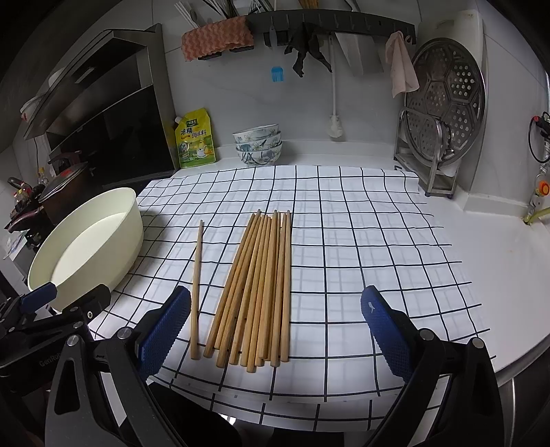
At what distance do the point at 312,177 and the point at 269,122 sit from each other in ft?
0.79

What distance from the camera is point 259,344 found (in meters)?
0.18

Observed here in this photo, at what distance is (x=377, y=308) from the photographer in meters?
0.09

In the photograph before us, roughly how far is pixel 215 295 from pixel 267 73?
1.766 feet

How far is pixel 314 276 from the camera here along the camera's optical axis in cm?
24.7

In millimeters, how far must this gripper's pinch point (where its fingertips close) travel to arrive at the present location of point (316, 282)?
122

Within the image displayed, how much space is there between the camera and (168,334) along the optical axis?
79 millimetres

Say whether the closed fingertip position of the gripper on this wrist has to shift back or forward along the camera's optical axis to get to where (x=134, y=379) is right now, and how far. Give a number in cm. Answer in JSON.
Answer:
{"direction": "back", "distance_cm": 8.7}

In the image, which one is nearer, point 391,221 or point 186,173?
point 391,221

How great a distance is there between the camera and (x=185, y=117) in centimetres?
53.3

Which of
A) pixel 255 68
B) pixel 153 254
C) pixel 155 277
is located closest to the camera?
pixel 155 277

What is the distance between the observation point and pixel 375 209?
33.6 centimetres

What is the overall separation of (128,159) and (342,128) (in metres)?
0.69

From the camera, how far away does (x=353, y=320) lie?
19.6cm

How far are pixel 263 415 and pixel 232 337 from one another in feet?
0.29

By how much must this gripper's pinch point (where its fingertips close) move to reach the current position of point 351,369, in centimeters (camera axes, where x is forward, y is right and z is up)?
(2.5, 6.7, -8.5)

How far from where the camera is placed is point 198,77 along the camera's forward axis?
45.4 centimetres

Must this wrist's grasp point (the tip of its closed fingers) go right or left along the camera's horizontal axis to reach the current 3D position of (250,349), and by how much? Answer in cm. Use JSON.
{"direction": "left", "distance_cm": 2.6}

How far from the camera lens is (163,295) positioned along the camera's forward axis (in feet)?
0.78

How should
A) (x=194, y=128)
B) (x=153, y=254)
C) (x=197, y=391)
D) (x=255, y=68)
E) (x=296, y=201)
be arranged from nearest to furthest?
(x=197, y=391), (x=153, y=254), (x=296, y=201), (x=255, y=68), (x=194, y=128)

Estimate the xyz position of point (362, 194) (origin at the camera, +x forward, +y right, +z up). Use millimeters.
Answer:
(376, 164, 77)

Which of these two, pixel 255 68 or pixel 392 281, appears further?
pixel 255 68

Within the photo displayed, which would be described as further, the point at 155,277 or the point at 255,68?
the point at 255,68

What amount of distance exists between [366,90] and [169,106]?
0.57m

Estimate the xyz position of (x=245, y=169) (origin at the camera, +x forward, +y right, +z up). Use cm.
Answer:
(46.5, -7.0, 14.9)

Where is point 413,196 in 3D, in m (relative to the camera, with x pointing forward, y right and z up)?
(0.358, 0.277, 0.078)

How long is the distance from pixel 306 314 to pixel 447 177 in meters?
0.45
